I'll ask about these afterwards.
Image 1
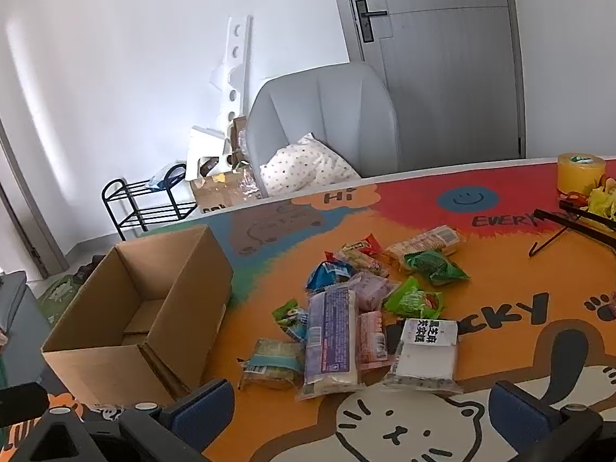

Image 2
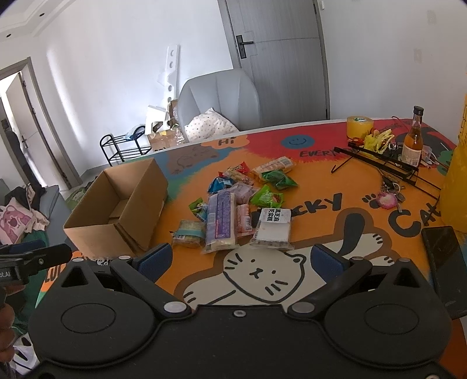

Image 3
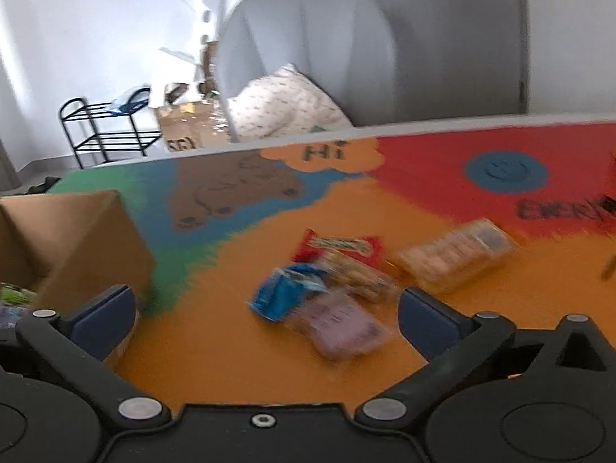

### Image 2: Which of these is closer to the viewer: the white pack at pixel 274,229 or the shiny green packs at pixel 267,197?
The white pack

